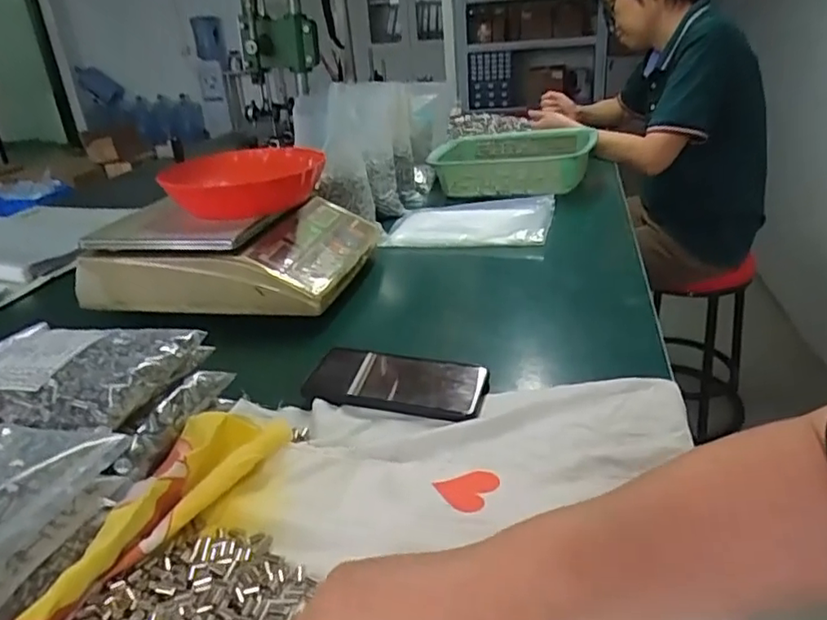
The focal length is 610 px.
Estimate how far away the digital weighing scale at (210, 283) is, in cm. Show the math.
Edges: (78, 305), (382, 231)
True size across the view ≈ 43.0 cm
Apparent size = √((382 − 78)² + (305 − 231)²) = 313 px
Depth = focal length × true size / apparent size = 610 × 43.0 / 313 = 83.8 cm
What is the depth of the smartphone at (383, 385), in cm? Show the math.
Edges: (311, 373), (485, 395)
True size across the view ≈ 16.2 cm
Apparent size = √((485 − 311)² + (395 − 373)²) = 175 px
Depth = focal length × true size / apparent size = 610 × 16.2 / 175 = 56.5 cm
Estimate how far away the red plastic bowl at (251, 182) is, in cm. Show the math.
Edges: (156, 181), (325, 161)
True size across the view ≈ 22.6 cm
Apparent size = √((325 − 156)² + (181 − 161)²) = 170 px
Depth = focal length × true size / apparent size = 610 × 22.6 / 170 = 81.1 cm
